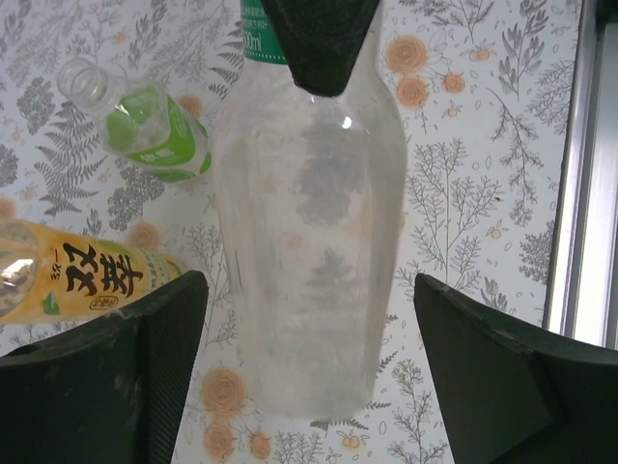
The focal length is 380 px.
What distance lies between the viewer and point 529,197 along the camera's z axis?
322 millimetres

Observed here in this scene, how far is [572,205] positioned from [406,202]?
0.14 m

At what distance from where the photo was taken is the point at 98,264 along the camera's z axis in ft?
0.83

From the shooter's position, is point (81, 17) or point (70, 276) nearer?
point (70, 276)

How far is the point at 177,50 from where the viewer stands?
16.86 inches

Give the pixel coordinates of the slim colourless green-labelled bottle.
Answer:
(309, 222)

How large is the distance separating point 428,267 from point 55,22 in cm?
53.9

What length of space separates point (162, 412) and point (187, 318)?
0.03m

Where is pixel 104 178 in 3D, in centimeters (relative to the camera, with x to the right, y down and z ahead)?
(-22.3, -6.0, 41.8)

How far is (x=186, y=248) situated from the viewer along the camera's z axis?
38.1 cm

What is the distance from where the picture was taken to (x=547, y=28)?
344 mm

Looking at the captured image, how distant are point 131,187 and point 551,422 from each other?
421 millimetres

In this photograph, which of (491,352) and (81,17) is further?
(81,17)

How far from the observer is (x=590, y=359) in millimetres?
65

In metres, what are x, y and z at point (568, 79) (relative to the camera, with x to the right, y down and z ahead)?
(0.234, -0.136, 0.333)

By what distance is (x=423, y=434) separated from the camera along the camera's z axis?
307 millimetres

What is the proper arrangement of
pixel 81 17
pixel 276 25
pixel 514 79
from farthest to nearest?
1. pixel 81 17
2. pixel 514 79
3. pixel 276 25

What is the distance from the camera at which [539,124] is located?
0.33m
